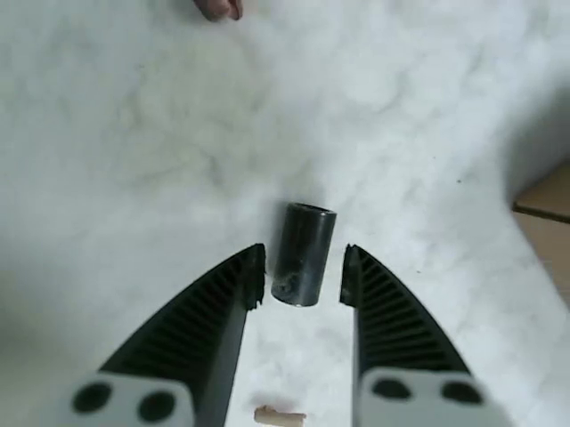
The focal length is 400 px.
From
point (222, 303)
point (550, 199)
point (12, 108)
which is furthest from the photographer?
point (550, 199)

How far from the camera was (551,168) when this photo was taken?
16.1 cm

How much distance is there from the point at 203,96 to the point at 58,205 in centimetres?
6.0

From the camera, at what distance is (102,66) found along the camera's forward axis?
0.426 ft

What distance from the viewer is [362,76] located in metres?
0.144

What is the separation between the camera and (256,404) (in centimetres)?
15.1

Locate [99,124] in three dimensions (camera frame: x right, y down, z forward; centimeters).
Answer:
(-6.3, -2.9, 13.1)

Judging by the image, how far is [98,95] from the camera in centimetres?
13.1

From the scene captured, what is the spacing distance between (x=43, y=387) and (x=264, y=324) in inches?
3.07

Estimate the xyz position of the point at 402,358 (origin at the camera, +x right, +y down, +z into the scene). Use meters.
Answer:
(0.024, 0.031, 0.087)

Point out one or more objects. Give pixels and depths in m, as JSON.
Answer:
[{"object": "black sleeve", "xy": [303, 252], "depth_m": 0.136}]

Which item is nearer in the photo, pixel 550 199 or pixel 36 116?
pixel 36 116

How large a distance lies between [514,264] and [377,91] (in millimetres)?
89

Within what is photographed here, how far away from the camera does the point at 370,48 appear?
14.3cm

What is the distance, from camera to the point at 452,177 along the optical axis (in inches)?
6.07

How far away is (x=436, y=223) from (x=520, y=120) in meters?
0.052

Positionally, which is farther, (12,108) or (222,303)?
(12,108)

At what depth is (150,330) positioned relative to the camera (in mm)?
95
